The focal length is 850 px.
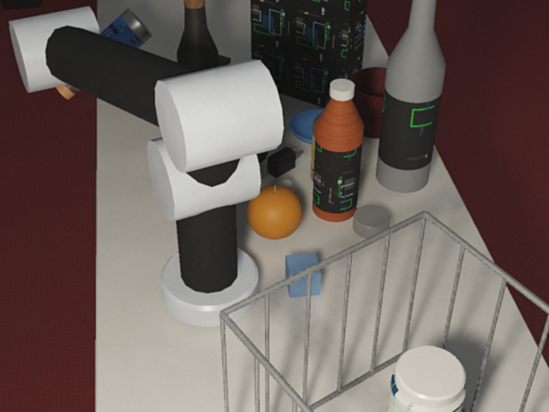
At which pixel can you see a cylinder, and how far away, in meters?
(370, 221), 1.123 meters

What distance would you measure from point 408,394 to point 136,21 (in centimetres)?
75.1

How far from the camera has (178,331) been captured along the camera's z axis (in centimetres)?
100.1

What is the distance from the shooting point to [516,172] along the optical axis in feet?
8.187

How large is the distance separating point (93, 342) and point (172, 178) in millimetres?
1208

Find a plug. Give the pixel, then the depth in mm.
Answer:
(283, 161), 1214 mm

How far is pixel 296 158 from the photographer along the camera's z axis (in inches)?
49.09

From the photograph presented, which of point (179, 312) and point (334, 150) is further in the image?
point (334, 150)

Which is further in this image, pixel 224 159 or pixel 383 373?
pixel 383 373

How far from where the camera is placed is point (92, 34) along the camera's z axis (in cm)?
98.7

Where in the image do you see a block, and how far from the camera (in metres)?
(298, 265), 1.033 metres

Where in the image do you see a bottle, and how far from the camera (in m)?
(337,155), 1.083 m

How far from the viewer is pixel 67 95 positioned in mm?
1306

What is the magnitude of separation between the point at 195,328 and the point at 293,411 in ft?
1.144

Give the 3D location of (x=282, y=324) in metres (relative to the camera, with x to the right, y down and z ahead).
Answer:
(0.010, 0.140, 1.011)

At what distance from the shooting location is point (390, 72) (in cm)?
110.5

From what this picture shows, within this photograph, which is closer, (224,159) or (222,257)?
(224,159)

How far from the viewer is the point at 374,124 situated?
1.285 m

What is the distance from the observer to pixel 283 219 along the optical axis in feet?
3.555

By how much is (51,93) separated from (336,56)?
172.9 centimetres

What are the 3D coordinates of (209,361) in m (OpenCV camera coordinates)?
(-0.073, 0.176, 0.966)
